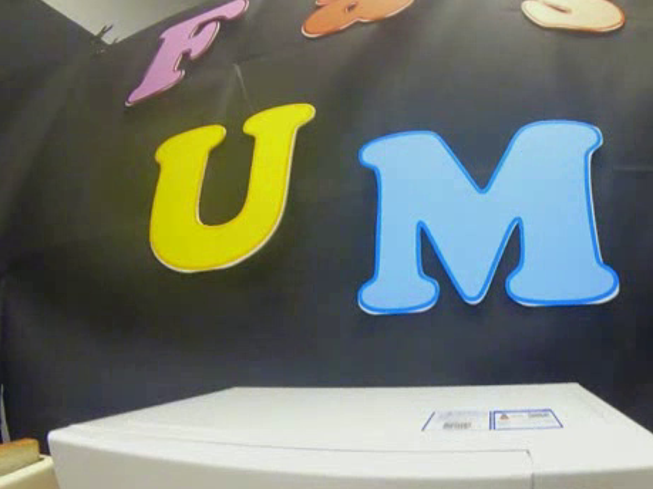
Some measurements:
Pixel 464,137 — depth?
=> It's 0.623 metres away.
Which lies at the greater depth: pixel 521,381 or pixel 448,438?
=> Farther: pixel 521,381
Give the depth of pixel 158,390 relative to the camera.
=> It's roughly 0.699 metres from the lens.
